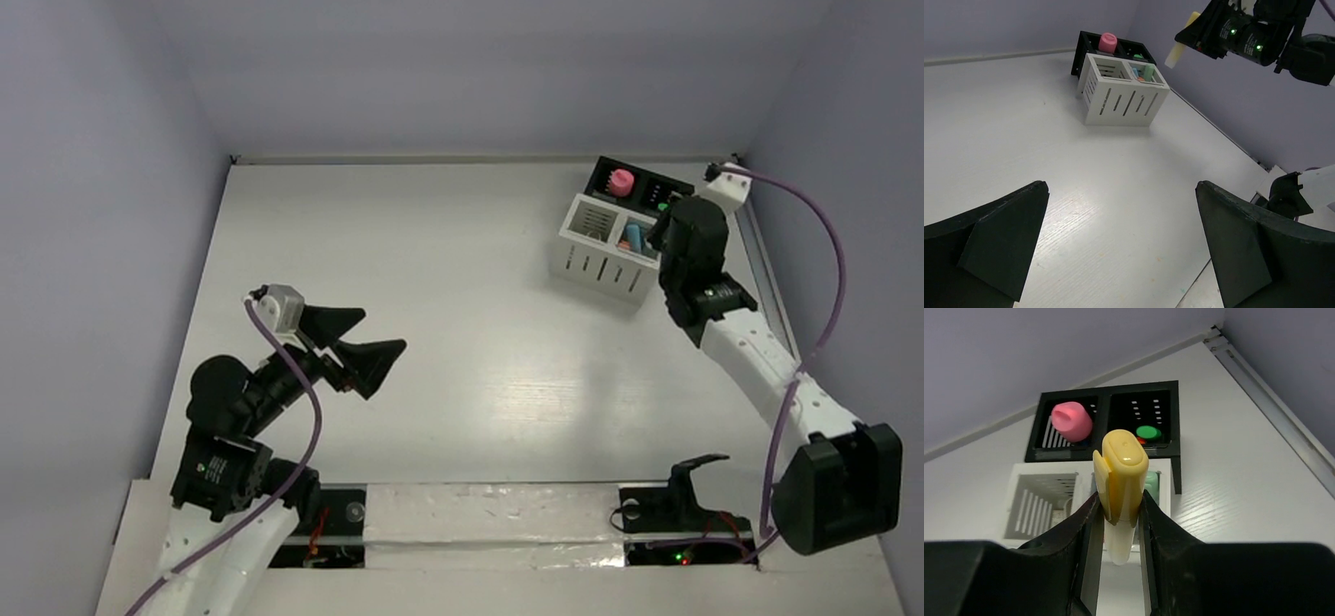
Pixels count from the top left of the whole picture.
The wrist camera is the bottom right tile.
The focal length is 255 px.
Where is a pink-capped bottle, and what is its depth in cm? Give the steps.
Position in the image: (1071, 418)
Edge pixels: (1056, 404), (1087, 436)
Apparent span = √((1087 - 1056)² + (436 - 404)²) = 45 px
Real span ≈ 5.2 cm
Distance from the camera = focal length · real span / apparent span = 255 · 5.2 / 45 = 29.5 cm
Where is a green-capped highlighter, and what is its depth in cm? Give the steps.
Position in the image: (1146, 432)
Edge pixels: (1136, 432), (1160, 432)
Apparent span = 1160 - 1136 = 24 px
Real span ≈ 2.9 cm
Distance from the camera = focal length · real span / apparent span = 255 · 2.9 / 24 = 30.8 cm
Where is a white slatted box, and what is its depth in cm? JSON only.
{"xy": [1033, 500], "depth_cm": 31.8}
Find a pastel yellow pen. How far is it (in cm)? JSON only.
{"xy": [1121, 468], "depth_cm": 10.0}
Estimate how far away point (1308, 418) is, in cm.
42.4
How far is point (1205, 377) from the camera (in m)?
0.48
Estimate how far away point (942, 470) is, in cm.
49.6
